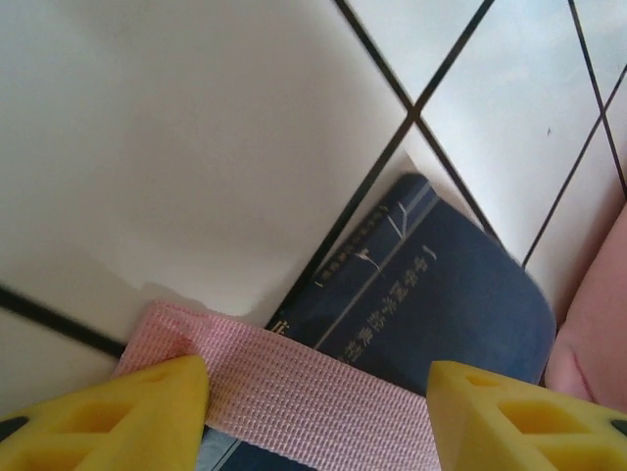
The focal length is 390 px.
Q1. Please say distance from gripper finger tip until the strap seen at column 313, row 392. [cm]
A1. 0.5 centimeters.

